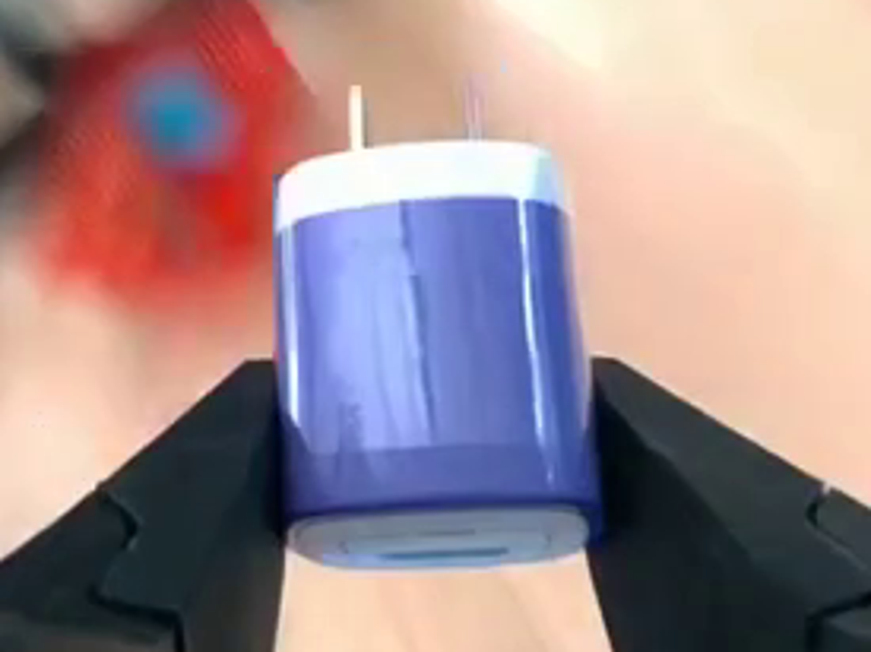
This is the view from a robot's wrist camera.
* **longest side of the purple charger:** 43 millimeters
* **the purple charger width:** 28 millimeters
